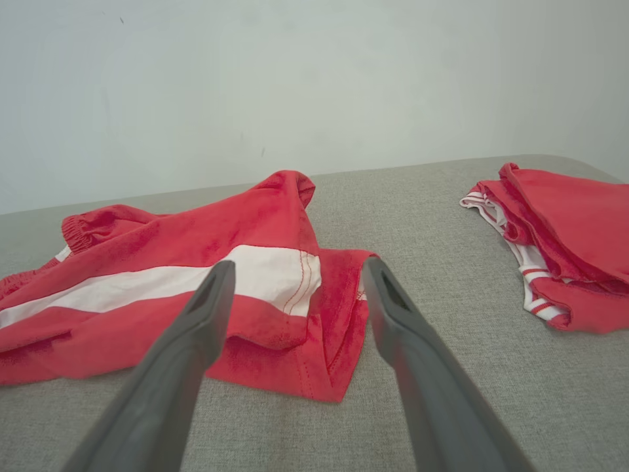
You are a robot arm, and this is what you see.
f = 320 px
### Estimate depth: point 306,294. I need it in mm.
199 mm

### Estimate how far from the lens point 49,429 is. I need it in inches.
7.1 in

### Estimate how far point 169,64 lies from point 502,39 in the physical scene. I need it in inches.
22.5 in

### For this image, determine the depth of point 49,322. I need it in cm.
20.5 cm

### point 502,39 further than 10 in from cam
Yes

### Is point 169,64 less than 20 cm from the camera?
No

